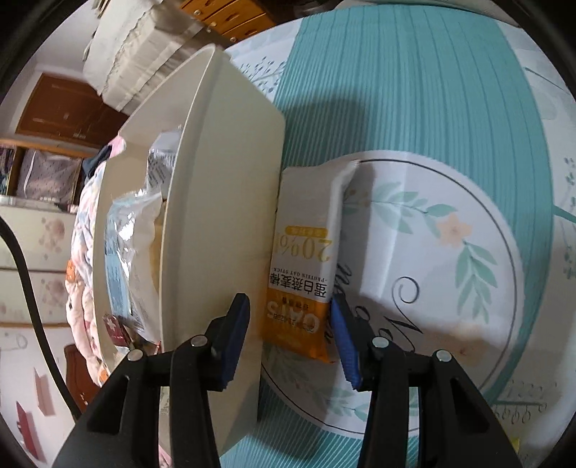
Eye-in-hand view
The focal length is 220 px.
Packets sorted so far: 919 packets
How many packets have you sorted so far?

919 packets

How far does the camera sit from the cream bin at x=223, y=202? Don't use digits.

eleven centimetres

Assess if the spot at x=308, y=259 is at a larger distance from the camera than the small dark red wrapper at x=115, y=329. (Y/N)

N

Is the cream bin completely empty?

No, it has packets inside.

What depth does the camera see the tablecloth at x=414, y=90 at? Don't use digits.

ten centimetres

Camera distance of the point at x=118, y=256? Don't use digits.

fifteen centimetres

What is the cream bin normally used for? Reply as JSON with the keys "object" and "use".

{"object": "cream bin", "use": "holding and storing small items"}

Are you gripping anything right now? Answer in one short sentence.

Your fingers are open near an orange-brown packet, and don't appear to be gripping anything.

